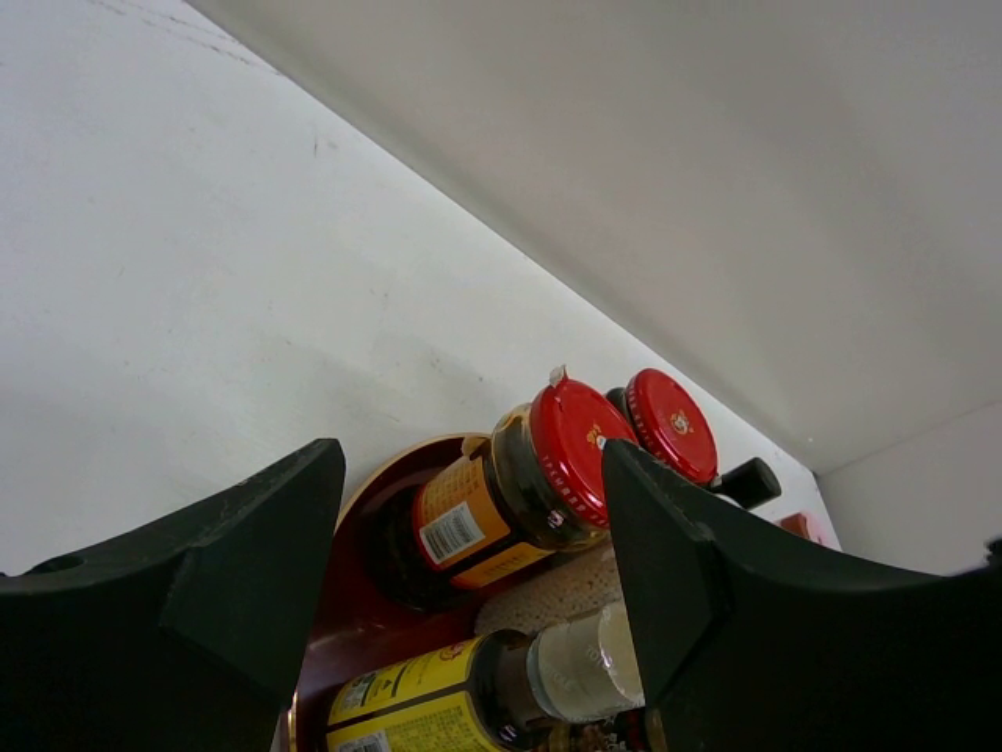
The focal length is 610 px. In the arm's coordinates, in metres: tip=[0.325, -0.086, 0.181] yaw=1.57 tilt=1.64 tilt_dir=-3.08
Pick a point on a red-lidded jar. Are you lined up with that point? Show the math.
Red-lidded jar: pixel (520, 500)
Going straight down, the gripper lands at: (197, 649)
Error right in the picture: about 0.069 m
Error up in the picture: about 0.043 m
Picture right, in the arm's axes = (cos(yaw), sin(yaw)) = (cos(1.57), sin(1.57)) = (0.001, 1.000)
Picture up, in the arm's axes = (-sin(yaw), cos(yaw)) = (-1.000, 0.001)
Move = error right * picture right + error up * picture up = 0.069 * (0.001, 1.000) + 0.043 * (-1.000, 0.001) = (-0.043, 0.069) m
New position = tip + move = (0.325, -0.086) + (-0.043, 0.069) = (0.282, -0.017) m
Length of the move = sqrt((-0.043)^2 + 0.069^2) = 0.081 m
Lined up (within 0.02 m)? 0.081 >= 0.02, so no
